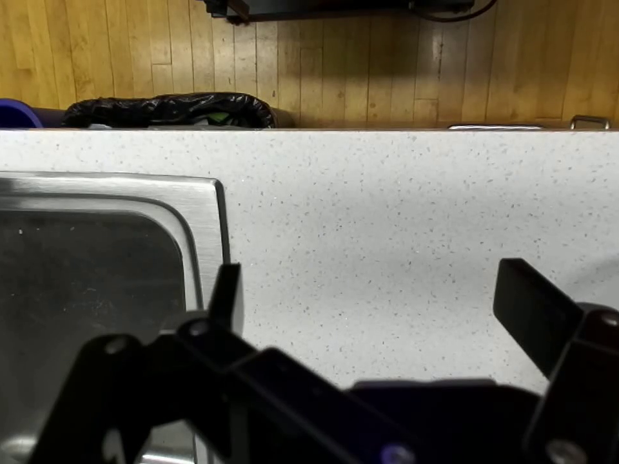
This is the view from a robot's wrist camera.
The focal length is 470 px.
Where in the image can you see a steel double sink? (157, 187)
From this vantage point, how far off is point (130, 185)? 17.1 in
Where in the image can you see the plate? I can't spot any plate.
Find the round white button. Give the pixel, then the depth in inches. I don't see any round white button in this image.
